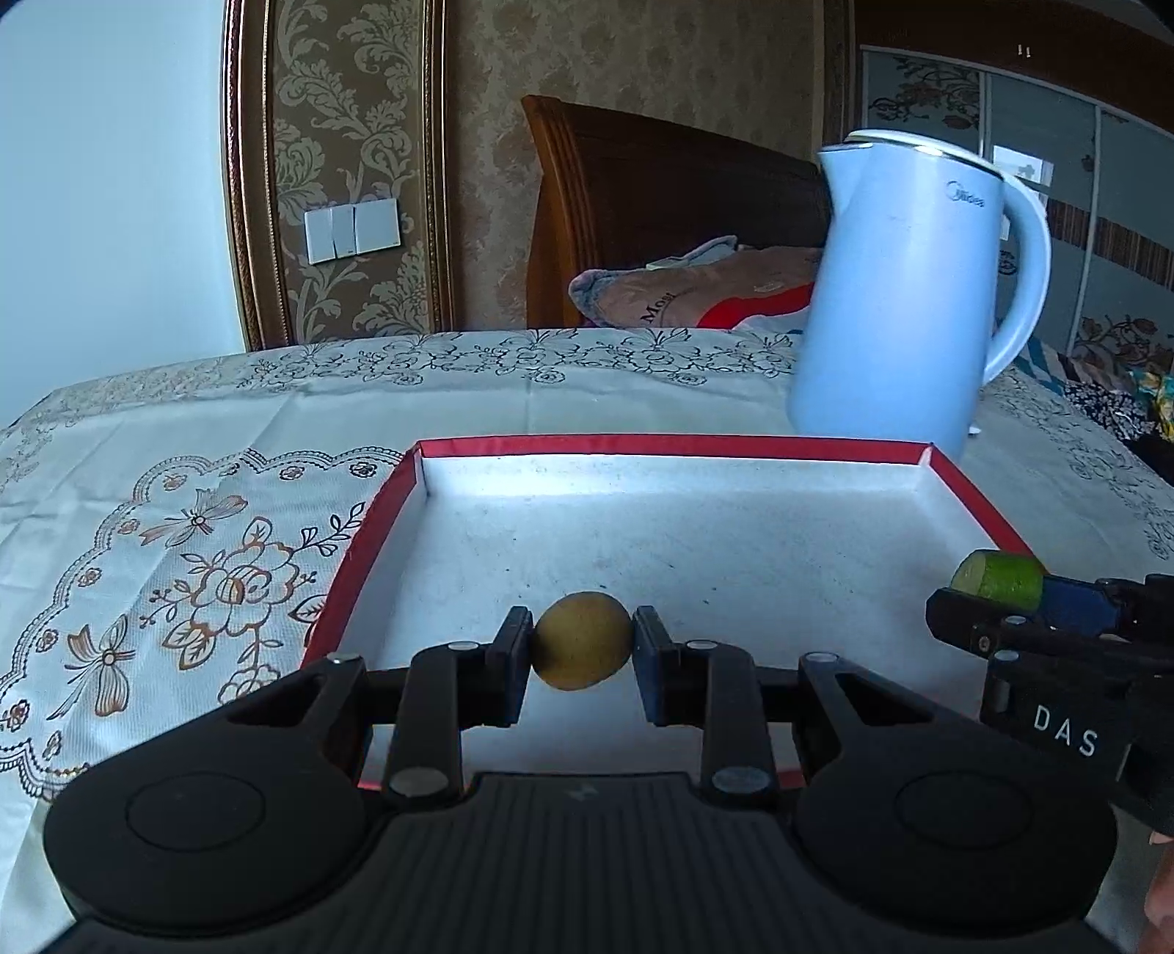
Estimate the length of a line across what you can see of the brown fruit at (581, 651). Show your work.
True size: about 2.6 cm
Opposite edges: (581, 592), (581, 688)
Size in the image = 688 - 592 = 96 px
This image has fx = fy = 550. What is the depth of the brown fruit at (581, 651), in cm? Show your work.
Distance from the camera = focal length * true size / size in the image = 550 * 2.6 / 96 = 14.9 cm
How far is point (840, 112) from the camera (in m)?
2.18
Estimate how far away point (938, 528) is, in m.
0.28
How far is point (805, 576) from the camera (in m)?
0.25
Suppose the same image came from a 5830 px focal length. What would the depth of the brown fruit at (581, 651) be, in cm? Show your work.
Distance from the camera = focal length * true size / size in the image = 5830 * 2.6 / 96 = 157.9 cm
